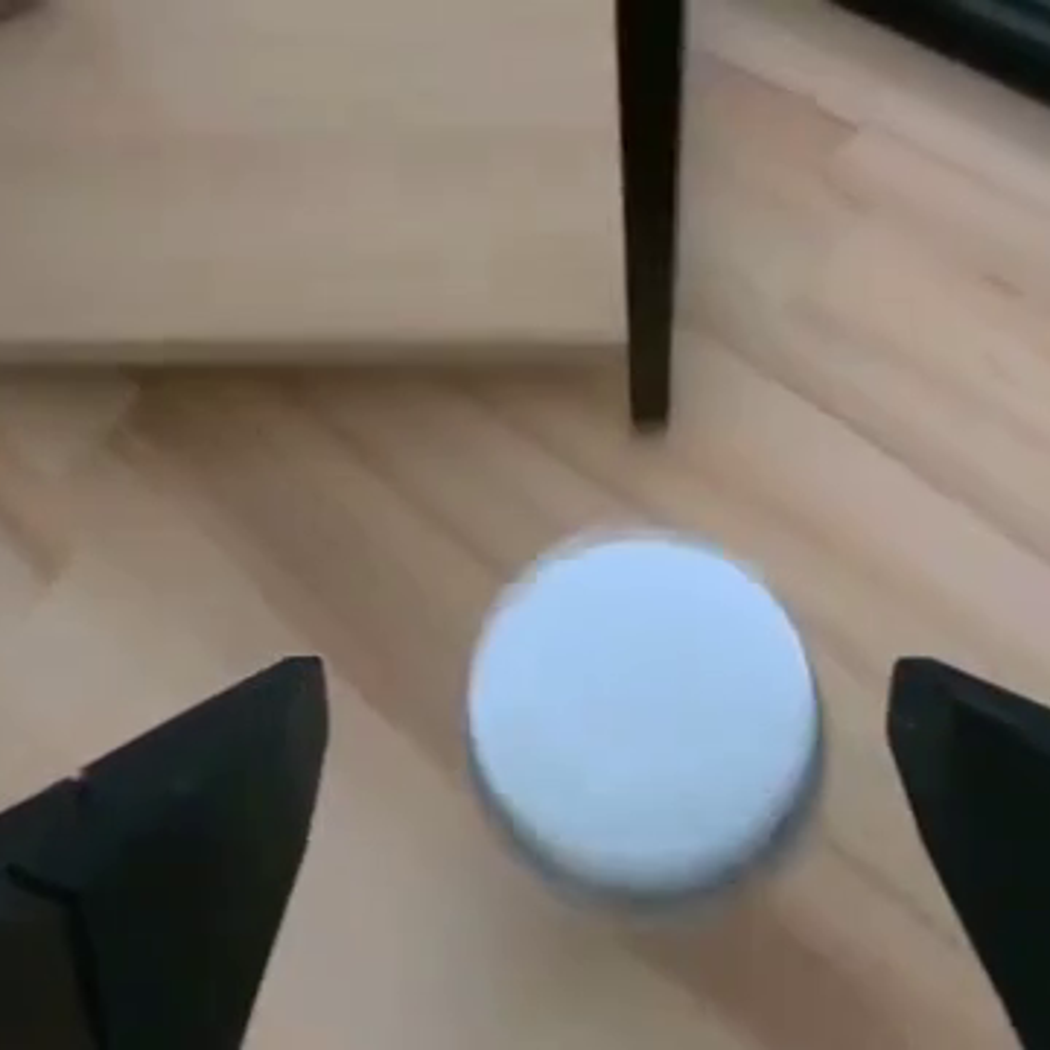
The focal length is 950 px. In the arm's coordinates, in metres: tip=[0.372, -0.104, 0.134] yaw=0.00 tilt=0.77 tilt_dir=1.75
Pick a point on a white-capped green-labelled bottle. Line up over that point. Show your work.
White-capped green-labelled bottle: pixel (643, 704)
Going straight down, the gripper lands at: (638, 738)
Offset right in the picture ≈ 0.001 m
Offset up in the picture ≈ 0.005 m
Picture right, in the arm's axes = (cos(yaw), sin(yaw)) = (cos(0.00), sin(0.00)) = (1.000, 0.000)
Picture up, in the arm's axes = (-sin(yaw), cos(yaw)) = (0.000, 1.000)
Move = offset right * picture right + offset up * picture up = 0.001 * (1.000, 0.000) + 0.005 * (0.000, 1.000) = (0.001, 0.005) m
Goal = tip + move = (0.372, -0.104) + (0.001, 0.005) = (0.373, -0.099) m
Length of the move = sqrt(0.001^2 + 0.005^2) = 0.005 m
Lined up to begin with (within 0.02 m)? 0.005 < 0.02, so yes
